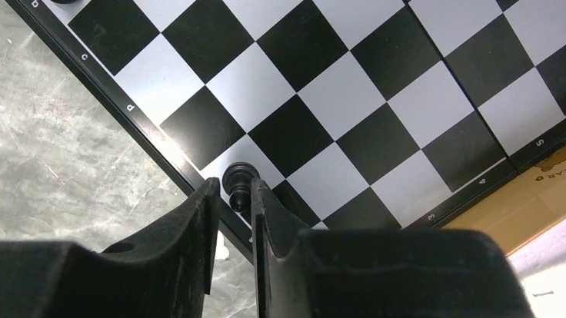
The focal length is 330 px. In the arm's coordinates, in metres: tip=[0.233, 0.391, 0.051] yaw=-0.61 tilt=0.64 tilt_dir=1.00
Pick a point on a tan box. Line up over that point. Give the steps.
Tan box: at (519, 212)
Going straight down, the gripper lands at: (236, 181)
Error right in the image: about 0.136 m
Error up in the image: about -0.015 m
Image right, in the arm's axes = (cos(yaw), sin(yaw)) = (cos(-0.61), sin(-0.61)) = (0.820, -0.573)
Image up, in the arm's axes = (-sin(yaw), cos(yaw)) = (0.573, 0.820)
Move = error right * image right + error up * image up = 0.136 * (0.820, -0.573) + (-0.015) * (0.573, 0.820) = (0.103, -0.090) m
Goal = tip + move = (0.233, 0.391) + (0.103, -0.090) = (0.336, 0.301) m
Distance to move = sqrt(0.103^2 + (-0.090)^2) = 0.137 m
Lined up before moving (within 0.02 m)? 0.137 >= 0.02, so no
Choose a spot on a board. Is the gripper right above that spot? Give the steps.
Board: at (361, 76)
Going straight down, the gripper lands at: (236, 181)
Error right in the image: about 0.060 m
Error up in the image: about 0.048 m
Image right, in the arm's axes = (cos(yaw), sin(yaw)) = (cos(-0.61), sin(-0.61)) = (0.820, -0.573)
Image up, in the arm's axes = (-sin(yaw), cos(yaw)) = (0.573, 0.820)
Move = error right * image right + error up * image up = 0.060 * (0.820, -0.573) + 0.048 * (0.573, 0.820) = (0.077, 0.005) m
Goal = tip + move = (0.233, 0.391) + (0.077, 0.005) = (0.310, 0.396) m
Distance to move = sqrt(0.077^2 + 0.005^2) = 0.077 m
Lined up (within 0.02 m)? 0.077 >= 0.02, so no
